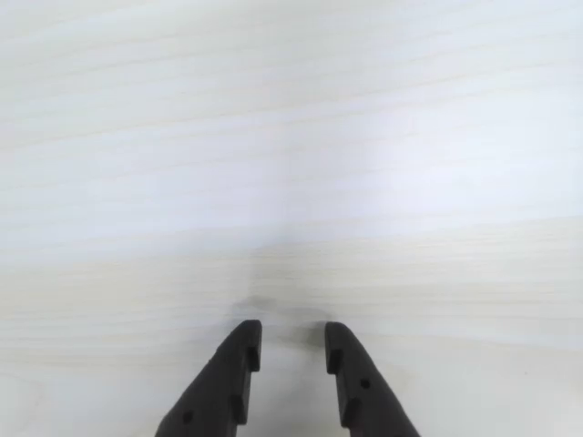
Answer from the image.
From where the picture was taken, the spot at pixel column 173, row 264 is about 139 mm away.
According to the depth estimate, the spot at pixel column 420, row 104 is 125 mm from the camera.
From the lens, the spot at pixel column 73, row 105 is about 146 mm away.
